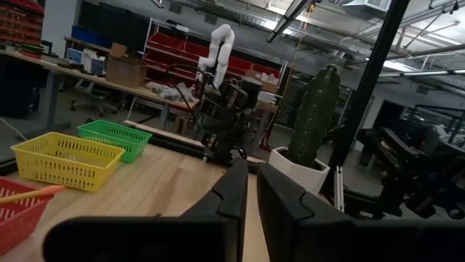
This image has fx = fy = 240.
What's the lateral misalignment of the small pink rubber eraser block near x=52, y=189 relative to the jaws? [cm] Approximately 24.5 cm left.
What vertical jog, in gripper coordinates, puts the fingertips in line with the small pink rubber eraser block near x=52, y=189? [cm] It's 11.6 cm down in the gripper's frame.
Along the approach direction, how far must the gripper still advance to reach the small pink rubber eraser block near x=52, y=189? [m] I'd say 0.160 m.
